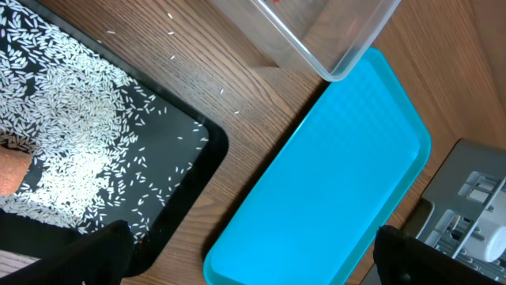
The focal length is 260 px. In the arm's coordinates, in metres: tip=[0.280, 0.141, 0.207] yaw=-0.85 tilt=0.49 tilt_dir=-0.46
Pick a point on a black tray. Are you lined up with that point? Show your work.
Black tray: pixel (51, 237)
Where the gripper would land: (165, 126)
Offset right in the picture ≈ -0.116 m
Offset up in the picture ≈ -0.098 m
Picture right, in the arm's axes = (cos(yaw), sin(yaw)) = (cos(-0.85), sin(-0.85)) = (0.660, -0.751)
Picture up, in the arm's axes = (-sin(yaw), cos(yaw)) = (0.751, 0.660)
Move = offset right × picture right + offset up × picture up = -0.116 × (0.660, -0.751) + (-0.098) × (0.751, 0.660) = (-0.150, 0.022) m
Target = tip + move = (0.280, 0.141) + (-0.150, 0.022) = (0.130, 0.163) m
Distance to move = √((-0.150)² + 0.022²) = 0.152 m
Lined up (within 0.02 m)? 0.152 ≥ 0.02, so no
